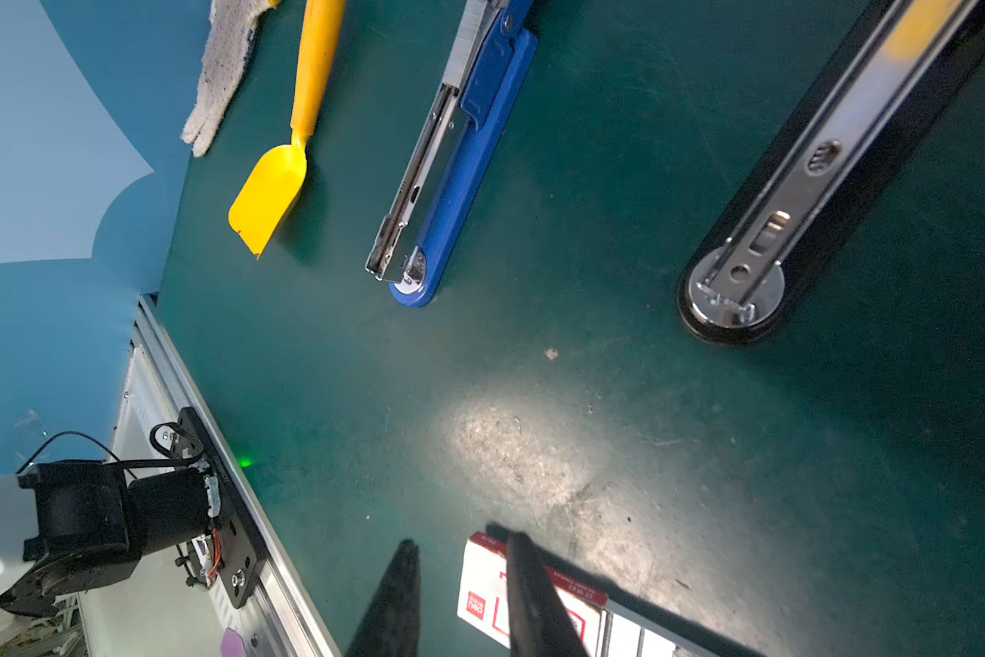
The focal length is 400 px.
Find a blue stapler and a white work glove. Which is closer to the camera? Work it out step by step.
Blue stapler: pixel (494, 48), depth ~ 19.8 cm
White work glove: pixel (235, 58), depth ~ 39.3 cm
Depths: 19.8 < 39.3
Answer: blue stapler
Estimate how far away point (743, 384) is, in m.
0.15
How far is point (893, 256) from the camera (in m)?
0.13
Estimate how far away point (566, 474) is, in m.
0.19
